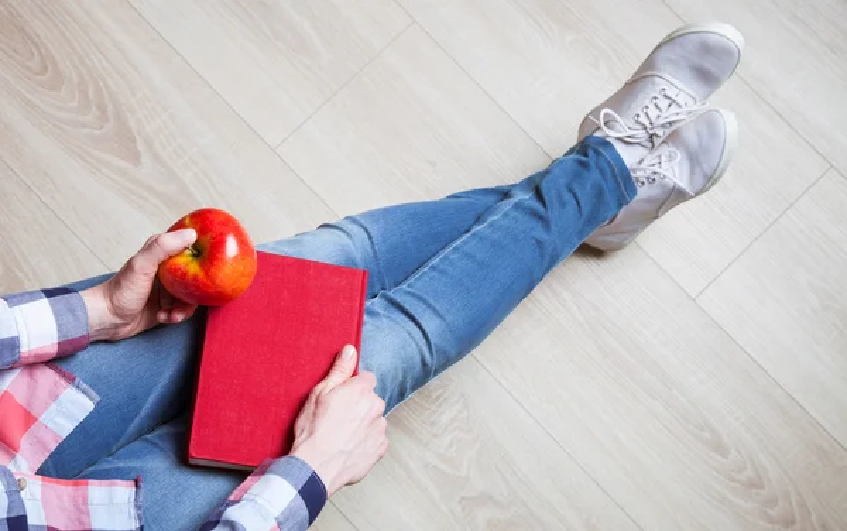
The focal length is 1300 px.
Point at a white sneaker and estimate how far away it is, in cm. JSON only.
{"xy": [667, 89], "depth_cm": 146.2}
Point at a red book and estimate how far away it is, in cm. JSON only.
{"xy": [270, 358], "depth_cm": 119.5}
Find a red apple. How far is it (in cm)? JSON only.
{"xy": [211, 260], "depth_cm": 112.6}
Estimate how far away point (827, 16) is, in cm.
155.8
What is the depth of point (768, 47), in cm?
155.6
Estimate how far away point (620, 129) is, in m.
1.448
